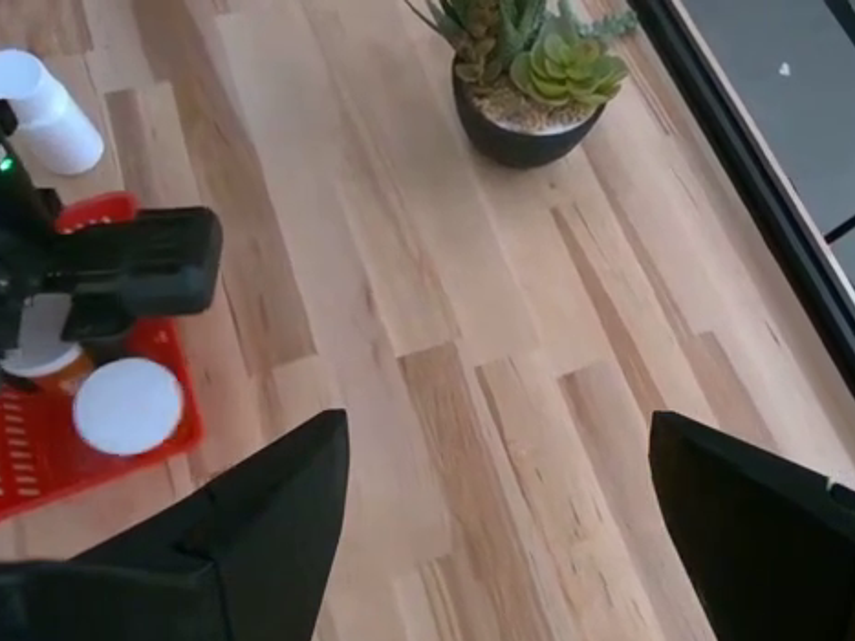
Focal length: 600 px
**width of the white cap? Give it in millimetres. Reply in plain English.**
The breadth of the white cap is about 50 mm.

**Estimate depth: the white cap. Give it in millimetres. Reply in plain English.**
The camera sees the white cap at a depth of 281 mm.

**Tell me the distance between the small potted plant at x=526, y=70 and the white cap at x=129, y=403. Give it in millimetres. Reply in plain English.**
The actual distance between the small potted plant and the white cap is close to 288 mm.

